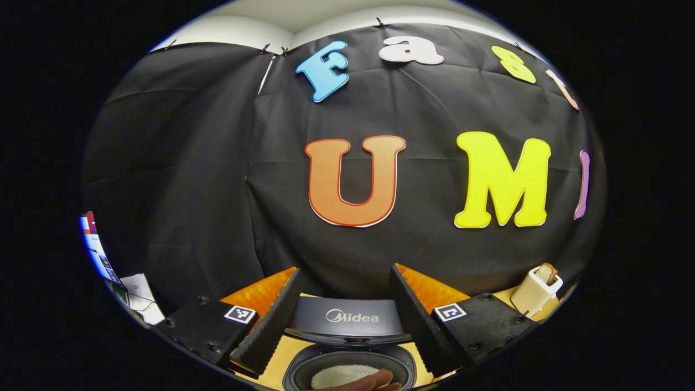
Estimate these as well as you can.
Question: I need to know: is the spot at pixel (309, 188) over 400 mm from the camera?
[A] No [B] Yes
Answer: B

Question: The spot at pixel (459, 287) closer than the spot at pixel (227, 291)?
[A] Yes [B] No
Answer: A

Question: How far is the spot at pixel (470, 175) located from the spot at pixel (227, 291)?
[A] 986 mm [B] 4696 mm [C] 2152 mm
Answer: A

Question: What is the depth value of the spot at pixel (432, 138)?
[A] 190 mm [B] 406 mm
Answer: B

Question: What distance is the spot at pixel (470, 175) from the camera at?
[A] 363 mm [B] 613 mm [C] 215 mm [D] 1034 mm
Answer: A

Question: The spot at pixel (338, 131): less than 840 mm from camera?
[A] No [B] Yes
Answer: B

